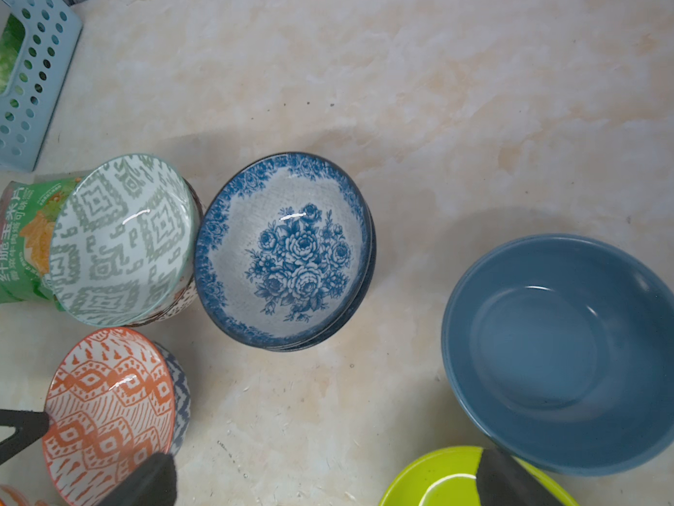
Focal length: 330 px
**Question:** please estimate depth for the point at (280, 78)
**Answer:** I'd say 31.2 centimetres.

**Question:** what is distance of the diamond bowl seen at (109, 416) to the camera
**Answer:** Roughly 23.2 centimetres from the viewpoint.

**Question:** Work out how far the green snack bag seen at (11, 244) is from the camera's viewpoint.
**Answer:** 28.6 centimetres, roughly.

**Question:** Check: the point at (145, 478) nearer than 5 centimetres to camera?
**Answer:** no

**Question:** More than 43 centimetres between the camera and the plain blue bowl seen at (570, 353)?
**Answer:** no

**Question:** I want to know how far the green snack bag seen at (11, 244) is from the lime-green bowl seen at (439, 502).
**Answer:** approx 40.0 centimetres

